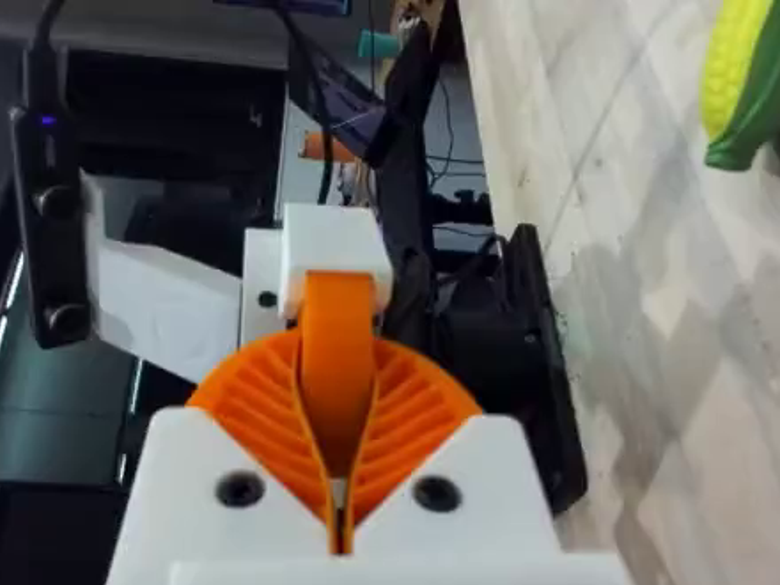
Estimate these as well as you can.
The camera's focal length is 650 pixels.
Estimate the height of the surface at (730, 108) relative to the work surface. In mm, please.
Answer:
28
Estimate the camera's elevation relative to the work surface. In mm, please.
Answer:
176
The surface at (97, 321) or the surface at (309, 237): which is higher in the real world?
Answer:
surface at (97, 321)
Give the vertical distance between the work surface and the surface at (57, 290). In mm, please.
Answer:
289
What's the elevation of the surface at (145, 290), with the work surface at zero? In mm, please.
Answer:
242
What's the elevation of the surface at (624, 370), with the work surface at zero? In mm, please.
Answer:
0
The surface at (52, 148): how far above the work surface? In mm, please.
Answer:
287
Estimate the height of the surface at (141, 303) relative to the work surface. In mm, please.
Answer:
244
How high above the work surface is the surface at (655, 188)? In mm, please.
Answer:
0
